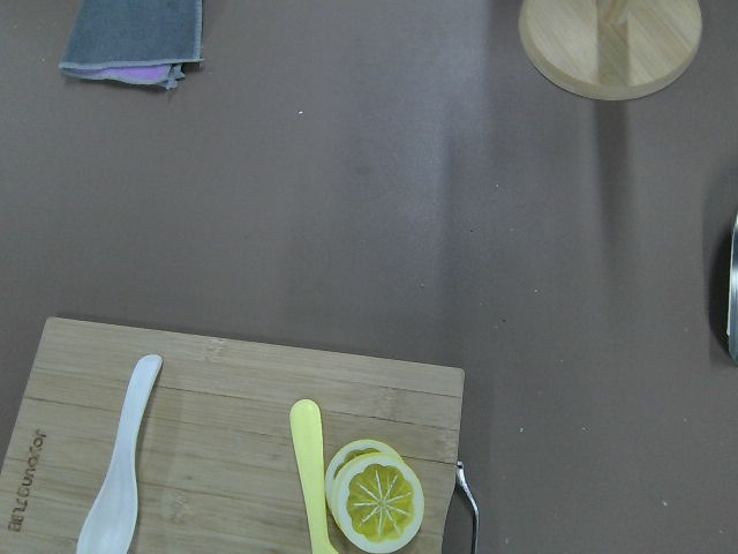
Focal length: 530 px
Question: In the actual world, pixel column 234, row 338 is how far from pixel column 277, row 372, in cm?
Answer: 5.2

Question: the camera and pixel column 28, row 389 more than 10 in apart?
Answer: yes

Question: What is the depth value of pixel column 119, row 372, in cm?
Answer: 40.4

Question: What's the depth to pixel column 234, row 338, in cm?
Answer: 42.0

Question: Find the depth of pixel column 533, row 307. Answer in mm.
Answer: 404

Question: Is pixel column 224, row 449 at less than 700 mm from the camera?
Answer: yes

